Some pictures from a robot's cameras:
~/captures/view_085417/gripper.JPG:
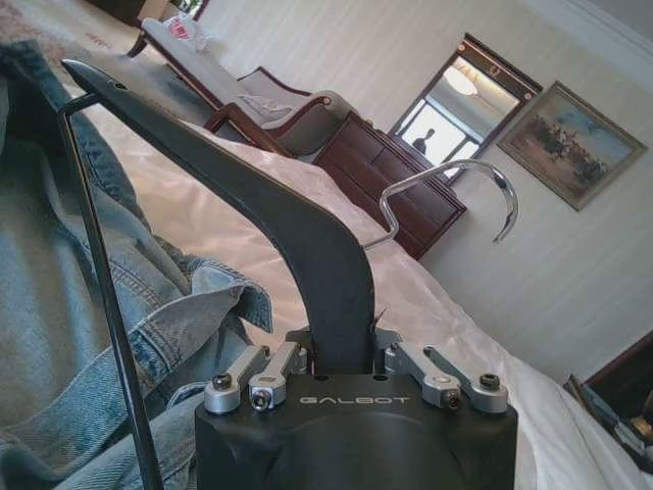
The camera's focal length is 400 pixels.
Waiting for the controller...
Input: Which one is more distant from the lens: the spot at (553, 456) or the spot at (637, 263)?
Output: The spot at (637, 263).
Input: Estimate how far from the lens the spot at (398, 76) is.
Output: 342 cm.
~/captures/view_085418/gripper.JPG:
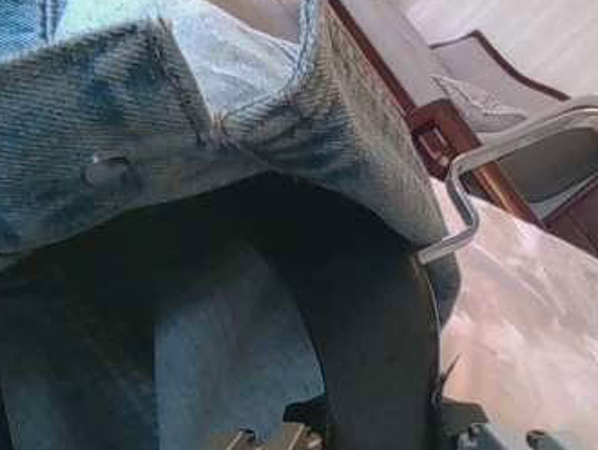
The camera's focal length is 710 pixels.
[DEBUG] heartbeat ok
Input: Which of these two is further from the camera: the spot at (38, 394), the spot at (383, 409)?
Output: The spot at (38, 394).
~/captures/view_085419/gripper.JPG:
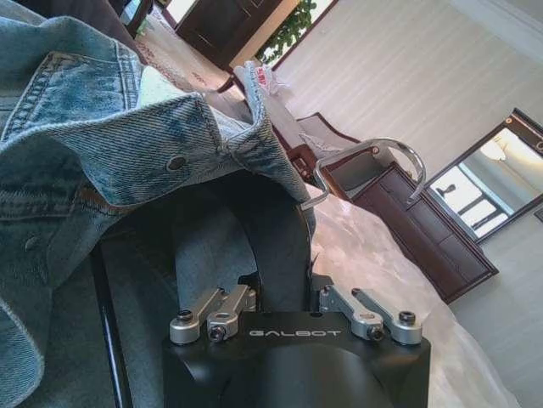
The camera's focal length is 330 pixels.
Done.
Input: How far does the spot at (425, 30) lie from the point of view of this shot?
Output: 337 cm.
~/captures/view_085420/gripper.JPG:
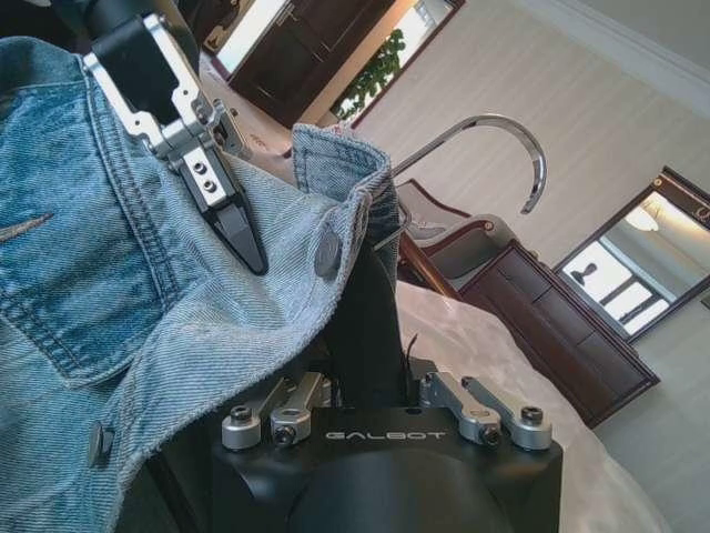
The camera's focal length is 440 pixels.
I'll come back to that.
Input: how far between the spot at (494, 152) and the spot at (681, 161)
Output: 128 cm.
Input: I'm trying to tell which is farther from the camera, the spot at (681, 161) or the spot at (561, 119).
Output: The spot at (561, 119).
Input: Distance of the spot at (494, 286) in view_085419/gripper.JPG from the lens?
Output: 279 cm.
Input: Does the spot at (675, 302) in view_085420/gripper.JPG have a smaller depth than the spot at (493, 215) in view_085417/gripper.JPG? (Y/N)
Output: Y.
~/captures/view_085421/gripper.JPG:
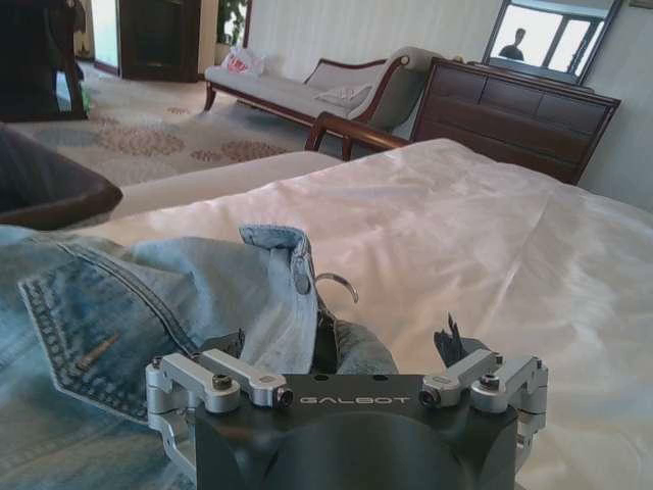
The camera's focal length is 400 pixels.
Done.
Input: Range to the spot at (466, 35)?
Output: 301 cm.
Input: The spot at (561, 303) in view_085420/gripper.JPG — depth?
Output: 270 cm.
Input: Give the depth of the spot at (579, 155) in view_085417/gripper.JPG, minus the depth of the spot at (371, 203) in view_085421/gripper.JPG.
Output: 221 cm.
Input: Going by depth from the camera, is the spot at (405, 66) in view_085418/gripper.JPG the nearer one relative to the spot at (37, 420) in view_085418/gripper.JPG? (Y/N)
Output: N.
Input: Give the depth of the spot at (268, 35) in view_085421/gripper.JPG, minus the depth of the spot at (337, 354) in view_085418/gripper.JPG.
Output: 376 cm.
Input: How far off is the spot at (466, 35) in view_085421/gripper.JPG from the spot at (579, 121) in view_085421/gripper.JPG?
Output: 114 cm.
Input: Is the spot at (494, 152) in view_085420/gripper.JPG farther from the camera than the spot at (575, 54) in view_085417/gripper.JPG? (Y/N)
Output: Y.
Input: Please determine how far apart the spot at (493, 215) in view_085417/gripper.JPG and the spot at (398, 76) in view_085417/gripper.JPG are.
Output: 144 cm.
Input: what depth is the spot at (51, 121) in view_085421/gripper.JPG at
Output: 264 cm.
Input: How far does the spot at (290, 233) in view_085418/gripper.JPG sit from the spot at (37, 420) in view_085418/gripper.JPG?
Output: 10 cm.
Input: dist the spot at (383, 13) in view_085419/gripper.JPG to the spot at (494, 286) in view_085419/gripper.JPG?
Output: 301 cm.
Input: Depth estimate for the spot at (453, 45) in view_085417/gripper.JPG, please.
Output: 324 cm.
